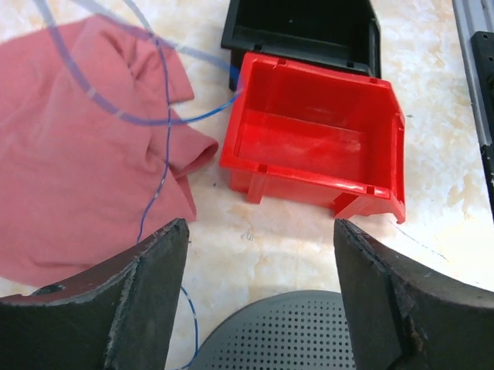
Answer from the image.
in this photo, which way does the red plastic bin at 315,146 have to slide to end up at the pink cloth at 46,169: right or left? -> left
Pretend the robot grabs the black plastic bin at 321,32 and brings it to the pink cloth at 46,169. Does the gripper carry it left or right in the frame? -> left
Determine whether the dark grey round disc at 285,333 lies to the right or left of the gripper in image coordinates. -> right
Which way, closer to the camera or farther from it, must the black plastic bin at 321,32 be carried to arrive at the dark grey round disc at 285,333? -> closer
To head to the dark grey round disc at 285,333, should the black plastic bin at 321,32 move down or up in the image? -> down
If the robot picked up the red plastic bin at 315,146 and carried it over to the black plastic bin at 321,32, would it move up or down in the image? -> up
